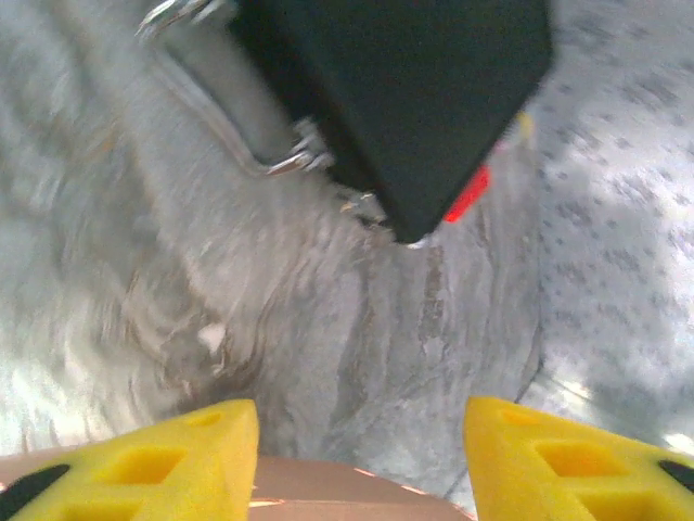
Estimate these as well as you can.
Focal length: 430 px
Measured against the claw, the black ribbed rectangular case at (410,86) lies right.
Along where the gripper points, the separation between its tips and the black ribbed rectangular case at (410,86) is 187 mm.
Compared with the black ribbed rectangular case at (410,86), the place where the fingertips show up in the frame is lower.
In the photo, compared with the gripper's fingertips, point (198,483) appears lower.
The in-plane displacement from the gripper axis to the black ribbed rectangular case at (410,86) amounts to 29 mm to the right and 58 mm up.
